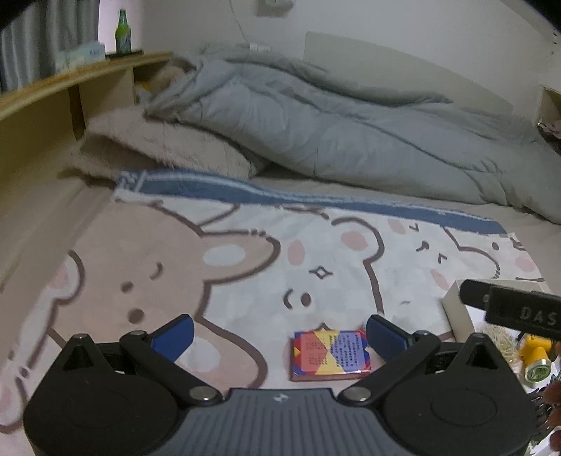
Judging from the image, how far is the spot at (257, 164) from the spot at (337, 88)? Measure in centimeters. About 42.1 centimeters
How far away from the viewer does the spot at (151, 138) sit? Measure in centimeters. About 46.3 centimeters
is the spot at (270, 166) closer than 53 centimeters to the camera No
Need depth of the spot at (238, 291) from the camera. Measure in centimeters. About 36.8 centimeters
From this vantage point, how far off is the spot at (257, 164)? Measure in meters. About 0.621 meters
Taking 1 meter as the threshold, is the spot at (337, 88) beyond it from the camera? No
